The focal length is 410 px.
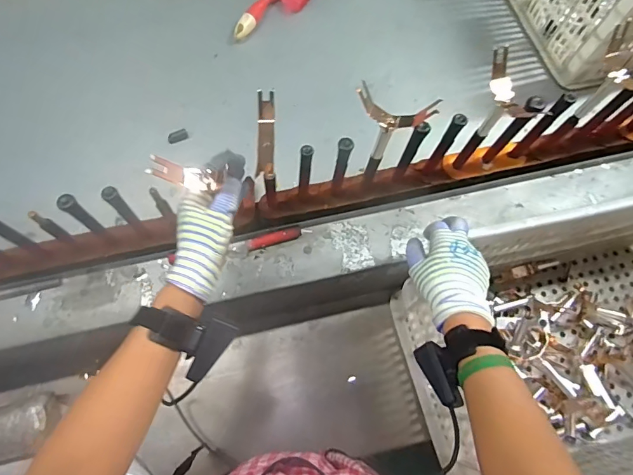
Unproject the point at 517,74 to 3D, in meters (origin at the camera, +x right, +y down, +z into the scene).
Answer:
(0.374, -0.306, 0.811)

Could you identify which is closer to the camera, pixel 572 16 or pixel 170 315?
pixel 170 315

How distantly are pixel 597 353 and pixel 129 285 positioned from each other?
80.8 centimetres

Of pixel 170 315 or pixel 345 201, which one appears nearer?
pixel 170 315

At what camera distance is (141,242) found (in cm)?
60.1

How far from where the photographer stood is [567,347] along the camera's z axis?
78.0cm

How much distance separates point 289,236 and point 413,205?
8.25 inches

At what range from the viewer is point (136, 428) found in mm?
374

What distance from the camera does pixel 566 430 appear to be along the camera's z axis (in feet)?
2.269

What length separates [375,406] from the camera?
74.7 cm

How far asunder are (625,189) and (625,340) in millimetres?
273

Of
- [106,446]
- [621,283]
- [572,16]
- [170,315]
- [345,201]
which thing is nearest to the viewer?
[106,446]

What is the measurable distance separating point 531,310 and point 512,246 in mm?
214

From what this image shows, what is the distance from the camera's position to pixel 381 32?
82.6 centimetres

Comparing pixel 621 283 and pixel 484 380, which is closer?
pixel 484 380

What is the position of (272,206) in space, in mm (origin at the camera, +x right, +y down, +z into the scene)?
(-69, -48, 624)

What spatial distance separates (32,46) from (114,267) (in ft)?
1.702

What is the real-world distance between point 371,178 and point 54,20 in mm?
712

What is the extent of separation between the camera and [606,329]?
787 millimetres

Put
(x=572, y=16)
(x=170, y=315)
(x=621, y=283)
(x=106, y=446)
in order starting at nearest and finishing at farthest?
(x=106, y=446)
(x=170, y=315)
(x=572, y=16)
(x=621, y=283)

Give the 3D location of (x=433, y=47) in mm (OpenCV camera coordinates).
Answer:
(223, -367, 816)

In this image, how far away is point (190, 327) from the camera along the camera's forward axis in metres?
0.413

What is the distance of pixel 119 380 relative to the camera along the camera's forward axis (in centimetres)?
35.8
